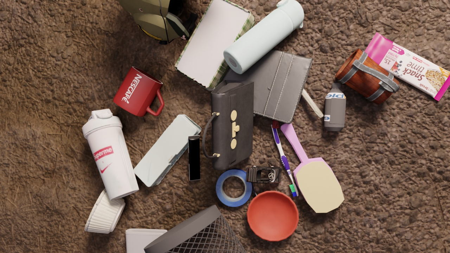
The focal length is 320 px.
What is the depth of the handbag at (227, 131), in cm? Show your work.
Opposite edges: (228, 81), (226, 169)
Physical size across the view ≈ 19.0 cm
Apparent size = √((228 − 226)² + (169 − 81)²) = 88 px
Distance = focal length × physical size ÷ apparent size = 320 × 19.0 ÷ 88 = 69.1 cm
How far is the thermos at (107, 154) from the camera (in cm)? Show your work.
Opposite edges: (95, 110), (129, 194)
Physical size across the view ≈ 22.7 cm
Apparent size = √((129 − 95)² + (194 − 110)²) = 91 px
Distance = focal length × physical size ÷ apparent size = 320 × 22.7 ÷ 91 = 79.8 cm
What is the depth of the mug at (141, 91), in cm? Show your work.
Opposite edges: (121, 83), (163, 106)
Physical size across the view ≈ 12.0 cm
Apparent size = √((163 − 121)² + (106 − 83)²) = 48 px
Distance = focal length × physical size ÷ apparent size = 320 × 12.0 ÷ 48 = 80.0 cm
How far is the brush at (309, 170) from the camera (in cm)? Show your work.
Opposite edges: (284, 124), (332, 210)
Physical size across the view ≈ 23.4 cm
Apparent size = √((332 − 284)² + (210 − 124)²) = 98 px
Distance = focal length × physical size ÷ apparent size = 320 × 23.4 ÷ 98 = 76.4 cm
